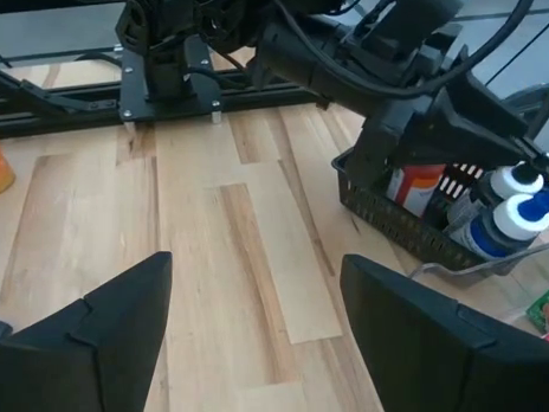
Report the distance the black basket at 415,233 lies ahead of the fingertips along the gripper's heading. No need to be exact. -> Roughly 188 mm.
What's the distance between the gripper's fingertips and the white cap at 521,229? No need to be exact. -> Roughly 238 mm.
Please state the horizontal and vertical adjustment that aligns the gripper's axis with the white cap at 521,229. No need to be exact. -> Right 187 mm, down 52 mm.
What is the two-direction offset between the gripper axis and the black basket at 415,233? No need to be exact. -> Right 143 mm, down 80 mm.
